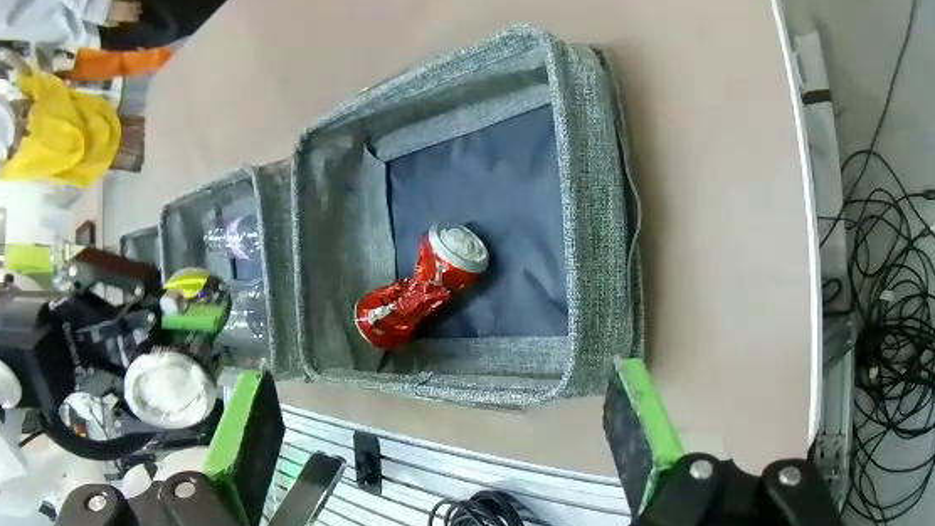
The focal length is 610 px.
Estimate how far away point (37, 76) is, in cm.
222.4
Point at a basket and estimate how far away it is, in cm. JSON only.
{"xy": [602, 227], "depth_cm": 33.3}
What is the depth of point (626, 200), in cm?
35.4
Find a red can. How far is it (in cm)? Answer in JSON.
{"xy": [422, 286], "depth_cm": 46.5}
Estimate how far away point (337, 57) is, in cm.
64.5
